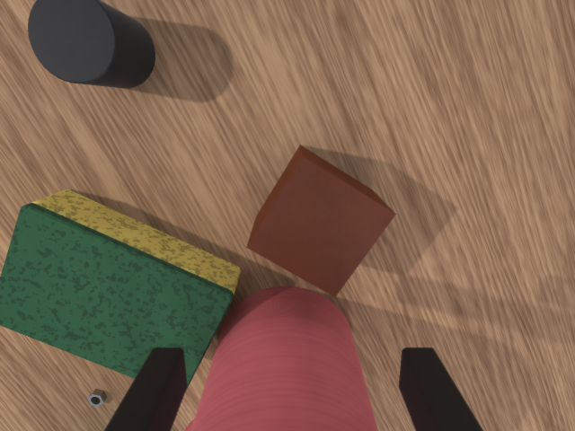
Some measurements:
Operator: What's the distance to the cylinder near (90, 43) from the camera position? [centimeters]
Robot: 14.6 cm.
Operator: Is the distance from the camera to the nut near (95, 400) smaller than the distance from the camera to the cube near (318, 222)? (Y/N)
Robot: N.
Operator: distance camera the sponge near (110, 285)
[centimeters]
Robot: 18.6 cm.
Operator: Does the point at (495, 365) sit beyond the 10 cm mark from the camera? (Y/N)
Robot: Y.
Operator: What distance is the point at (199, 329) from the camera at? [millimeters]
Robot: 193 mm.
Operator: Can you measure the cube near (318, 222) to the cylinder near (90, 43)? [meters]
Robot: 0.119 m.
